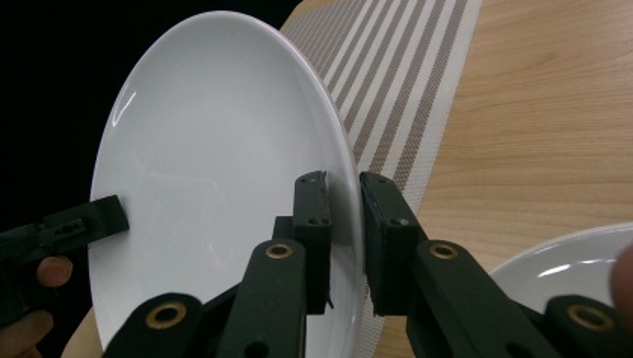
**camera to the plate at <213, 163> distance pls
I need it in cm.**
about 17.2 centimetres

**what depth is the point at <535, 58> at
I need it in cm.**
about 22.6 centimetres

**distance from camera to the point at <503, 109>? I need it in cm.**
about 21.5 centimetres

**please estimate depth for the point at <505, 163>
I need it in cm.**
about 19.2 centimetres

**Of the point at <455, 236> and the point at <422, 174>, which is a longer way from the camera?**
the point at <422, 174>

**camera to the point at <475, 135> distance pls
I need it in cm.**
about 21.5 centimetres

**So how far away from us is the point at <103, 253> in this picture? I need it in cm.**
about 20.2 centimetres

